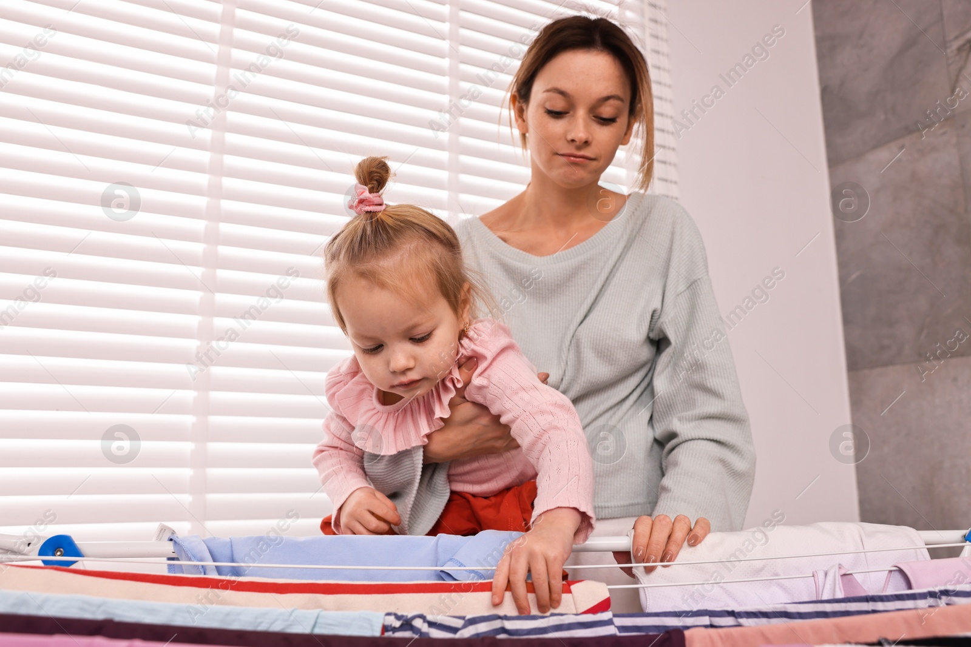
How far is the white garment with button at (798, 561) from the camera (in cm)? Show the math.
Endpoints: (638, 580), (928, 550)
True size ≈ 29.1 cm
Apparent size = √((928 − 638)² + (580 − 550)²) = 292 px
Focal length ≈ 740 px
Depth = focal length × true size / apparent size = 740 × 29.1 / 292 = 73.7 cm
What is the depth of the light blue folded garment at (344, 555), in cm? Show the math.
Endpoints: (168, 564), (502, 557)
True size ≈ 32.7 cm
Apparent size = √((502 − 168)² + (564 − 557)²) = 334 px
Depth = focal length × true size / apparent size = 740 × 32.7 / 334 = 72.4 cm
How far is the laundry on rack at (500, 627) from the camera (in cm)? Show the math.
Endpoints: (383, 624), (615, 624)
True size ≈ 17.2 cm
Apparent size = 615 − 383 = 232 px
Depth = focal length × true size / apparent size = 740 × 17.2 / 232 = 54.9 cm
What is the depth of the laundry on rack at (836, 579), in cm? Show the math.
Endpoints: (815, 598), (868, 592)
True size ≈ 5.1 cm
Apparent size = √((868 − 815)² + (598 − 592)²) = 53 px
Depth = focal length × true size / apparent size = 740 × 5.1 / 53 = 71.2 cm
